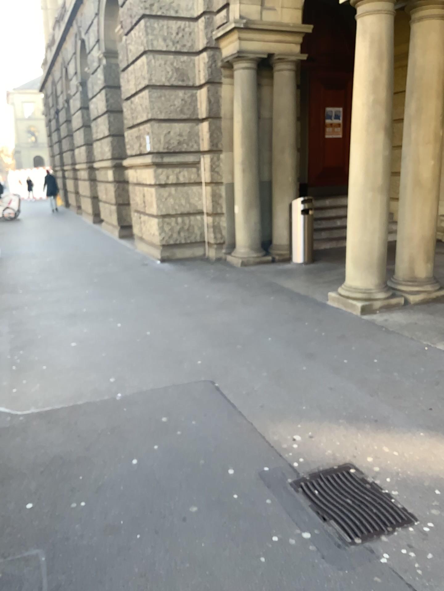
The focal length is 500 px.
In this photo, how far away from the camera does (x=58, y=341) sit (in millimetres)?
4605

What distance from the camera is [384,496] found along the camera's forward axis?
8.16 feet

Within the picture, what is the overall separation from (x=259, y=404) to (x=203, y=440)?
59 cm

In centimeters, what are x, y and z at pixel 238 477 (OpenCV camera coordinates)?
(9, 100, 263)

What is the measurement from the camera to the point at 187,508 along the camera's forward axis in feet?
7.86

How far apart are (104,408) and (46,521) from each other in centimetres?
111

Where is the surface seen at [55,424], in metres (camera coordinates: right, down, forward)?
(-1.05, 0.86, 3.16)

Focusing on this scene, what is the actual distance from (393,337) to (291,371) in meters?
1.17

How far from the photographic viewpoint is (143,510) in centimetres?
238

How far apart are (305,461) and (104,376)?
1793 mm

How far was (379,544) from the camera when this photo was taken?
2.16m

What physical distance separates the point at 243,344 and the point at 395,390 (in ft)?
4.80

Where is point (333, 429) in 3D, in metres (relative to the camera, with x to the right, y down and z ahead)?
(0.69, 0.87, 3.08)

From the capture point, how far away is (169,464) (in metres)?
2.75

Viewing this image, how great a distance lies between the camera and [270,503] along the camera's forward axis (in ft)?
8.01

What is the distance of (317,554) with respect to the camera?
2117 mm

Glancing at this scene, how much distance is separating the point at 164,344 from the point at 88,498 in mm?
2174

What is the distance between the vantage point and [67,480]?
2598mm
